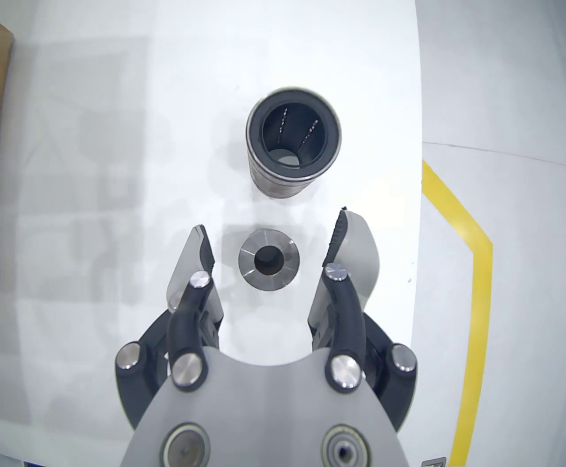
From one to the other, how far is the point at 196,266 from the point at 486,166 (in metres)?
1.234

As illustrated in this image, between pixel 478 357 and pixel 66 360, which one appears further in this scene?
pixel 478 357

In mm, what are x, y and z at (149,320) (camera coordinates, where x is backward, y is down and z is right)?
(-177, 79, -105)

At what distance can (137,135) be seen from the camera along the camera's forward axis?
17.5 centimetres

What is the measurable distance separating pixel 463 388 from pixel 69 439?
1.280 m

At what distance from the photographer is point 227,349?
0.593ft

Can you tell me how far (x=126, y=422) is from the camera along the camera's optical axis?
17.6 cm

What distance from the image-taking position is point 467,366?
31.82 inches

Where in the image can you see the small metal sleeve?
[269,258]

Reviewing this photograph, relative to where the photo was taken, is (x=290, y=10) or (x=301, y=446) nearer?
(x=301, y=446)

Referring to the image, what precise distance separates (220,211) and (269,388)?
0.472 feet

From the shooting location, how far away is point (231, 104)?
0.179m

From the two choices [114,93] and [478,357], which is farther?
[478,357]

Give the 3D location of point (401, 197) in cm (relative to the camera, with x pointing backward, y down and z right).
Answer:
(-18.8, -2.8, 11.7)

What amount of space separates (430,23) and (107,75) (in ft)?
4.428

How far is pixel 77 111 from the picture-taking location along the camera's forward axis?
17.2 cm

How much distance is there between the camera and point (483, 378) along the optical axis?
0.812 meters

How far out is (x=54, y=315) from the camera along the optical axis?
0.172m
